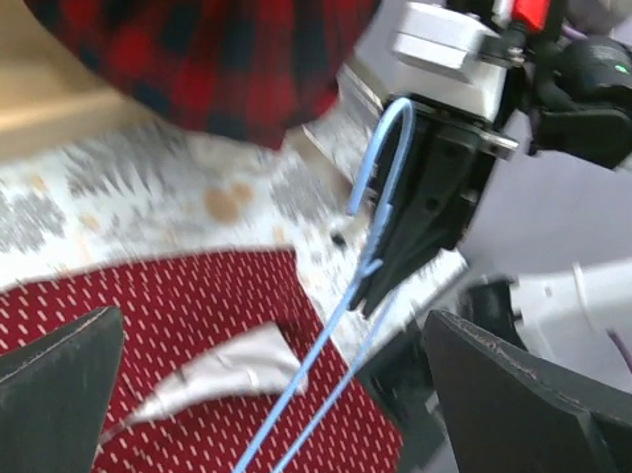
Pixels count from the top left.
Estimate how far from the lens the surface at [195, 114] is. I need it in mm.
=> 480 millimeters.
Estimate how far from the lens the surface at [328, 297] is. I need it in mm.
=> 614 millimeters.
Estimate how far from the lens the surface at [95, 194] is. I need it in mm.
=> 488 millimeters.
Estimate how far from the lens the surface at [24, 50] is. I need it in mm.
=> 515 millimeters.
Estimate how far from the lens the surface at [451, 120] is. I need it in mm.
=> 299 millimeters.
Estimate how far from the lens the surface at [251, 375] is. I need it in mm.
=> 440 millimeters.
